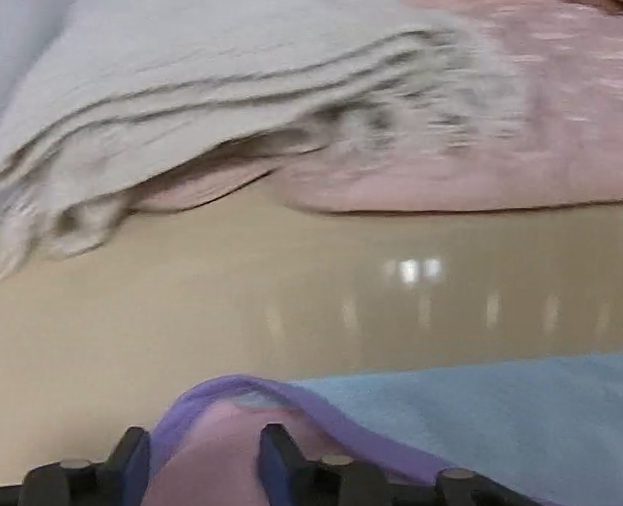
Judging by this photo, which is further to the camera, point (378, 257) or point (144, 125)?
point (144, 125)

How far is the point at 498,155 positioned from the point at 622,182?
7.2cm

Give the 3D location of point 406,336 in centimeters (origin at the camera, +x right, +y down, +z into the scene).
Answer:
(3.7, 3.1, 21.0)

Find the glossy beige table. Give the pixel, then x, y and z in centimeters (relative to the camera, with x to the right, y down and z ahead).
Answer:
(206, 290), at (-4.8, 1.7, 25.0)

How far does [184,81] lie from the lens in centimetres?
28.8

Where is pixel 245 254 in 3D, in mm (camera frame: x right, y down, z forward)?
(-32, 1, 270)

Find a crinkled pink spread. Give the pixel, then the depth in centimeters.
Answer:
(577,112), 33.6 centimeters

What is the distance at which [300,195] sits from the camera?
0.30 metres

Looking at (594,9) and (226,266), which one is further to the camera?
(594,9)

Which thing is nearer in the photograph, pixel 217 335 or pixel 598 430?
pixel 598 430

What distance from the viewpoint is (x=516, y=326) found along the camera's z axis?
20.5 centimetres

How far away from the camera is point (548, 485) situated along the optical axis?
14.6 cm

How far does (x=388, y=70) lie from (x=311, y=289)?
0.14m

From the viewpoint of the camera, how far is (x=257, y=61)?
295 mm

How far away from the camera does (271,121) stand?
0.30m

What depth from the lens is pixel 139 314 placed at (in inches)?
9.52

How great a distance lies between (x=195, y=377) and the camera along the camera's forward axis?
0.673 feet

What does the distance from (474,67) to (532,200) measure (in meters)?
0.11

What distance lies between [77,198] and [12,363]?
0.10 meters
